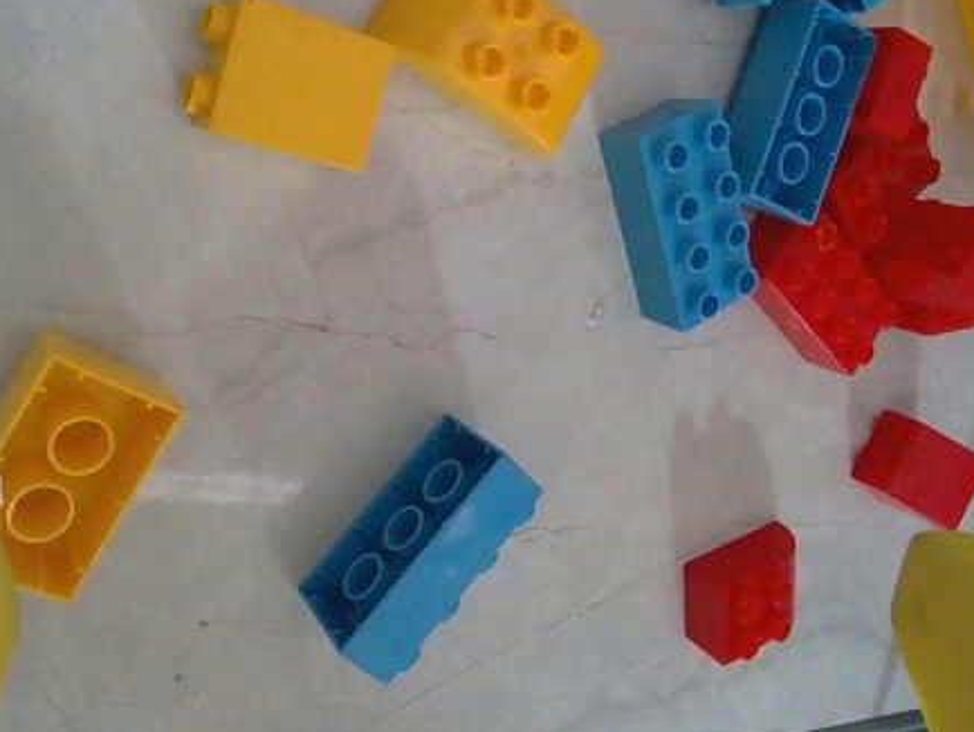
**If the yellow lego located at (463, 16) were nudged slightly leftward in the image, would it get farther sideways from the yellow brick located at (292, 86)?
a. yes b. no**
b

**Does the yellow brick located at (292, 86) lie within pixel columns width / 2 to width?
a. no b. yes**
a

